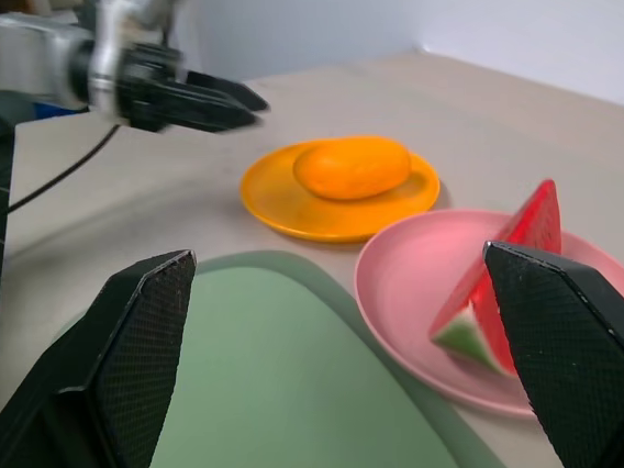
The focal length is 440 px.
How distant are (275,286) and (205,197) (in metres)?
0.16

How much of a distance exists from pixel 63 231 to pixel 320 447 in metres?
0.32

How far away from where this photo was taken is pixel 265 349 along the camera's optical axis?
11.18 inches

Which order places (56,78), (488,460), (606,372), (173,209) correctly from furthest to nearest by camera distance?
(173,209) → (56,78) → (488,460) → (606,372)

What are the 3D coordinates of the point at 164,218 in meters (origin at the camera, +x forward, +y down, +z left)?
(0.421, -0.016, 0.145)

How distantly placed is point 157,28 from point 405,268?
25.8 centimetres

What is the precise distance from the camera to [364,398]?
0.25 m

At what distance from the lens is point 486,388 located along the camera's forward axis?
0.823ft

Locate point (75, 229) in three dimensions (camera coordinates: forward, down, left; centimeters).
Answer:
(41.0, -0.5, 22.8)

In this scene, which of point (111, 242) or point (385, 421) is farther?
point (111, 242)

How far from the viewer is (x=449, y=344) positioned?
0.826ft

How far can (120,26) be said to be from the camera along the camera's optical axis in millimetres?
297

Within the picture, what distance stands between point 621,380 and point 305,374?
0.22 metres

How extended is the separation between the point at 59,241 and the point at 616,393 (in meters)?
0.43

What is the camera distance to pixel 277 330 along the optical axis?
0.30 m

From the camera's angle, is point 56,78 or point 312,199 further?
point 312,199

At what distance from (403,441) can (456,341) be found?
2.41 inches

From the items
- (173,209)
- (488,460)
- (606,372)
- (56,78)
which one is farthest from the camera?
(173,209)

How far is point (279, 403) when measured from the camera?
0.828 ft

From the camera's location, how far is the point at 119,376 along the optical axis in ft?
0.21

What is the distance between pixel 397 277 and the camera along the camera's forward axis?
32.7cm

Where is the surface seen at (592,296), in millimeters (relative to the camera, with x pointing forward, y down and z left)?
(72, 10, -46)

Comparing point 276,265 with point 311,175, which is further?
point 311,175
